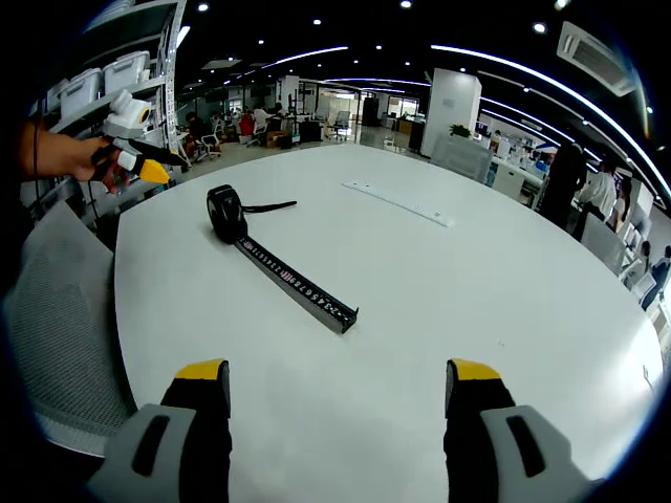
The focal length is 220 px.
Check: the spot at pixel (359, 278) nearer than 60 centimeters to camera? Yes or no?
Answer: yes
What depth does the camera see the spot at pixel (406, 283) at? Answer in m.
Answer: 0.289 meters
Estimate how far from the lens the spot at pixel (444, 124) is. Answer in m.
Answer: 3.978 meters
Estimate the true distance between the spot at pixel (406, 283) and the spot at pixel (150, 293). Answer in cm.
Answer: 36.9 centimeters
